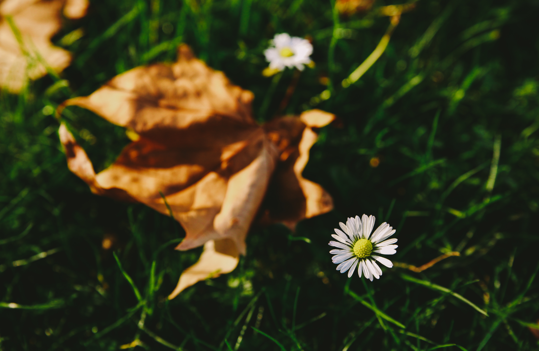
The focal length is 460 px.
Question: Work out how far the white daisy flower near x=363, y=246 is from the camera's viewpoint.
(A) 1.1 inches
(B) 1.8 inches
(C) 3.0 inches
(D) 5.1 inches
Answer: (D)

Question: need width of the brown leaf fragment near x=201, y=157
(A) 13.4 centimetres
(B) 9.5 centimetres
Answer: (B)

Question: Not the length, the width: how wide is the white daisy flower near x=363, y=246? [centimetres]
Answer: 1.9 centimetres.

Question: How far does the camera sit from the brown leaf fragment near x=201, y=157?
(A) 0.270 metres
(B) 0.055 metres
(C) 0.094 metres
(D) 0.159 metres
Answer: (D)

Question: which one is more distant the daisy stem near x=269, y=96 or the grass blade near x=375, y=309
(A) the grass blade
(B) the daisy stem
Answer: (B)

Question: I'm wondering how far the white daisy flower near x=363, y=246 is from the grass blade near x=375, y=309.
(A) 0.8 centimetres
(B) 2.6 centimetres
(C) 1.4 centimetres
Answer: (B)

